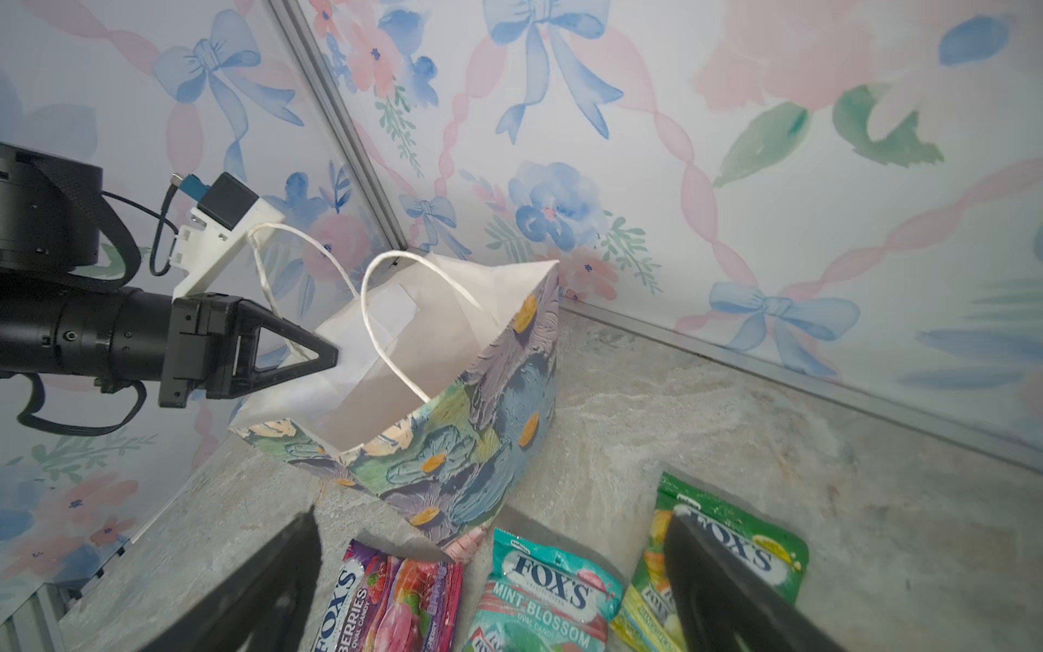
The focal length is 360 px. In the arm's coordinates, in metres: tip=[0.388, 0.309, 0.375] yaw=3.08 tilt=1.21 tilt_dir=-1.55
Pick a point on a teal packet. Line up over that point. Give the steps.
Teal packet: pixel (548, 605)
Going straight down, the gripper lands at: (559, 636)
Offset right in the image ≈ -0.007 m
Offset up in the image ≈ 0.022 m
Image right, in the arm's axes = (cos(yaw), sin(yaw)) = (cos(3.08), sin(3.08)) = (-0.998, 0.062)
Image up, in the arm's axes = (-sin(yaw), cos(yaw)) = (-0.062, -0.998)
Move = offset right · image right + offset up · image up = -0.007 · (-0.998, 0.062) + 0.022 · (-0.062, -0.998) = (0.006, -0.022) m
New position = tip + move = (0.388, 0.309) + (0.006, -0.022) = (0.394, 0.287) m
Length of the move = √(0.006² + (-0.022)²) = 0.023 m
Lined up before moving (within 0.02 m)? 0.023 ≥ 0.02, so no
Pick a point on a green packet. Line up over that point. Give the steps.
Green packet: pixel (773, 551)
Going straight down, the gripper lands at: (559, 636)
Offset right in the image ≈ 0.211 m
Offset up in the image ≈ 0.057 m
Image right, in the arm's axes = (cos(yaw), sin(yaw)) = (cos(3.08), sin(3.08)) = (-0.998, 0.062)
Image up, in the arm's axes = (-sin(yaw), cos(yaw)) = (-0.062, -0.998)
Move = offset right · image right + offset up · image up = 0.211 · (-0.998, 0.062) + 0.057 · (-0.062, -0.998) = (-0.214, -0.044) m
New position = tip + move = (0.388, 0.309) + (-0.214, -0.044) = (0.174, 0.265) m
Length of the move = √((-0.214)² + (-0.044)²) = 0.218 m
Lined up before moving (within 0.02 m)? 0.218 ≥ 0.02, so no
